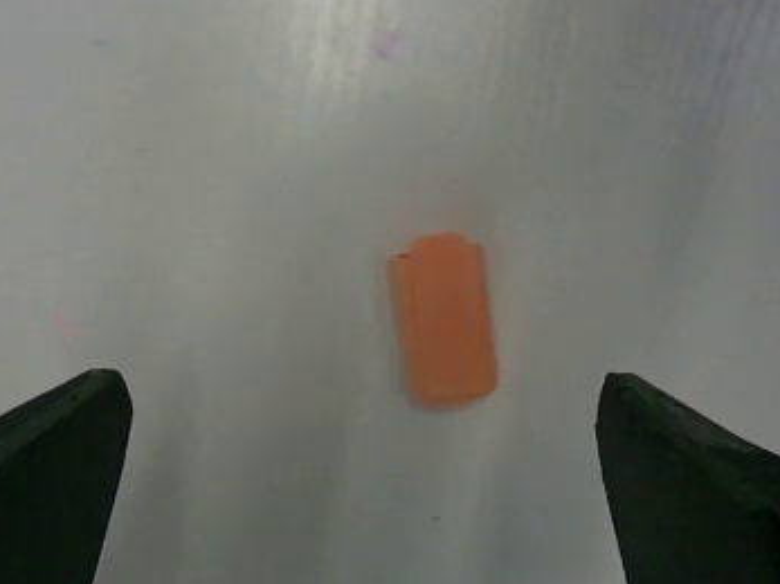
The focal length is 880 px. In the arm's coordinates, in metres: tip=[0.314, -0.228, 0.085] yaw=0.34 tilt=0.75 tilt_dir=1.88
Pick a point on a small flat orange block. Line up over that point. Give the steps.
Small flat orange block: pixel (443, 322)
Where the gripper would land: (361, 315)
Error right in the image ≈ 0.021 m
Error up in the image ≈ -0.001 m
Image right, in the arm's axes = (cos(yaw), sin(yaw)) = (cos(0.34), sin(0.34)) = (0.943, 0.333)
Image up, in the arm's axes = (-sin(yaw), cos(yaw)) = (-0.333, 0.943)
Move = error right × image right + error up × image up = 0.021 × (0.943, 0.333) + (-0.001) × (-0.333, 0.943) = (0.020, 0.006) m
Goal = tip + move = (0.314, -0.228) + (0.020, 0.006) = (0.334, -0.222) m
Length of the move = √(0.020² + 0.006²) = 0.021 m
Lined up already (within 0.02 m)? 0.021 ≥ 0.02, so no
